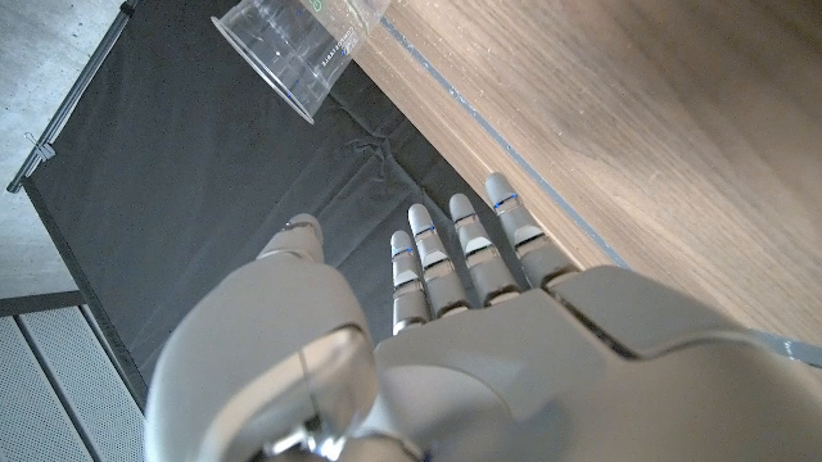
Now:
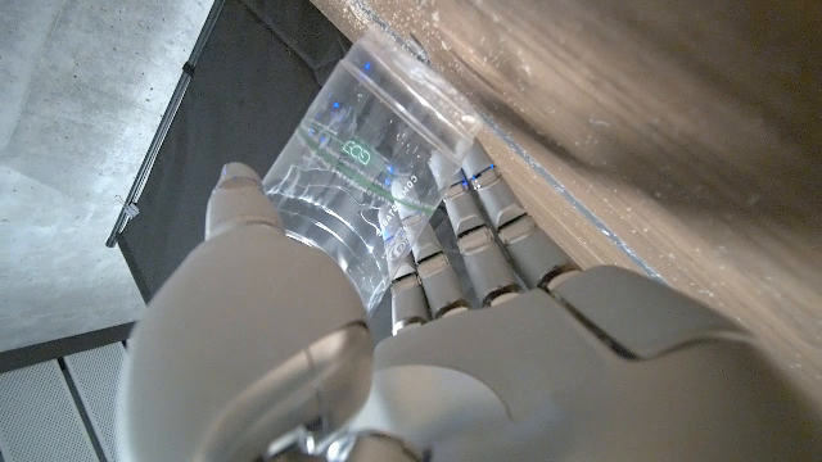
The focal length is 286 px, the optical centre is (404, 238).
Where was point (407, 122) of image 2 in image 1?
out of view
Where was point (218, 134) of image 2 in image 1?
[158, 76]
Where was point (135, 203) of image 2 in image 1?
[50, 144]
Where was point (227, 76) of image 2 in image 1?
[172, 21]
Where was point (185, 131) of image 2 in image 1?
[119, 72]
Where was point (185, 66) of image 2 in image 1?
[123, 5]
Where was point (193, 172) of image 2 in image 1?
[126, 113]
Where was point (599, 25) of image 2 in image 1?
out of view
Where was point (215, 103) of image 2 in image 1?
[156, 46]
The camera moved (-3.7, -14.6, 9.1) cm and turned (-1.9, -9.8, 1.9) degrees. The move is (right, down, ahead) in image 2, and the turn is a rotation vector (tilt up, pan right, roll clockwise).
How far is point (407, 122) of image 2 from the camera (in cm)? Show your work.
Match in image 1: out of view, so can't triangulate
Estimated depth ≈ 12.3 cm
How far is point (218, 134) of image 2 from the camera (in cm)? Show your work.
Match in image 1: (158, 76)
Lens distortion: small, but non-square pixels can throw off triangulation
Estimated depth ≈ 73.0 cm
